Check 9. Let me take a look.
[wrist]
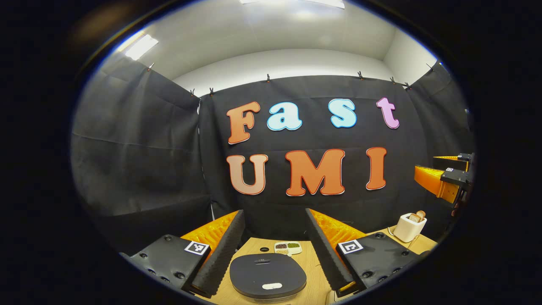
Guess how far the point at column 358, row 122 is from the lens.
27.8 inches

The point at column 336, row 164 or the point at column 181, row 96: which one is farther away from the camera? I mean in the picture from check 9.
The point at column 181, row 96

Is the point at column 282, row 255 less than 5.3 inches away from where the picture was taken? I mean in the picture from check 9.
No

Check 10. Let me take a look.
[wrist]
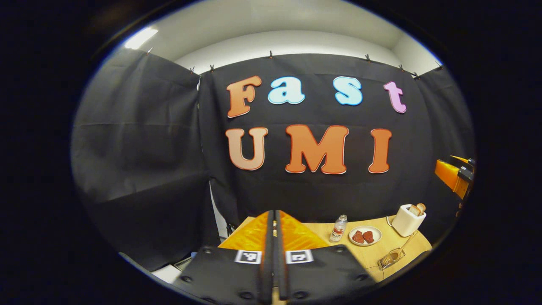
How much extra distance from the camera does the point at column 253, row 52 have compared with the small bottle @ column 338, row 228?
18.4 inches

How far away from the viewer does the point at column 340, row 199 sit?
26.9 inches

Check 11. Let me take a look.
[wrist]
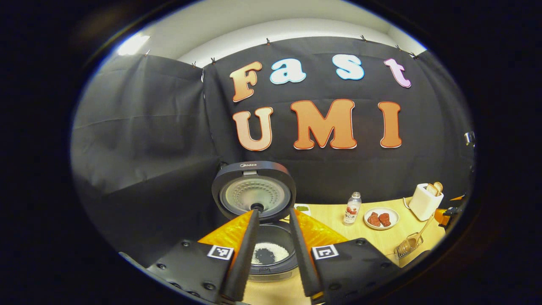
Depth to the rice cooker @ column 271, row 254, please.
12.8 inches

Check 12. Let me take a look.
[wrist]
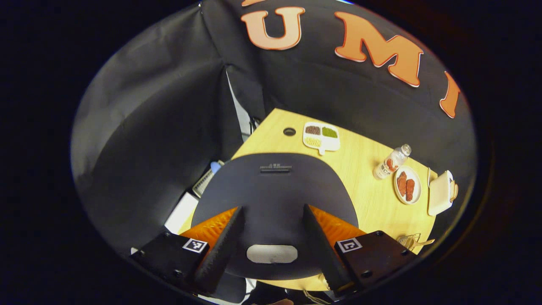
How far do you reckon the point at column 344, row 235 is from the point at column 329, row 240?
0.6 inches

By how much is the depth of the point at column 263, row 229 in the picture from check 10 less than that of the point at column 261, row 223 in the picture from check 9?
28.3 inches

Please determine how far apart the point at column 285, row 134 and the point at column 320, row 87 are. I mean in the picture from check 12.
11.4 inches

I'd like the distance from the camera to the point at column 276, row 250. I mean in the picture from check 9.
23.2 inches

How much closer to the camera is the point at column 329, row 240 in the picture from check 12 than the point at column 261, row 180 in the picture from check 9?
30.0 inches

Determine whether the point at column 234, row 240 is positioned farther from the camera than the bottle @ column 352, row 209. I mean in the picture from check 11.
No

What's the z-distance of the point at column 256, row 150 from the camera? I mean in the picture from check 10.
33.0 inches

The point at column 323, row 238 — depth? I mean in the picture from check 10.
20.9 inches

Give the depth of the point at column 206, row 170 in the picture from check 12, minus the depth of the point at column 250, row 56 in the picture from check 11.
11.5 inches

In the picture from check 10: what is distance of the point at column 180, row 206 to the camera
26.8 inches

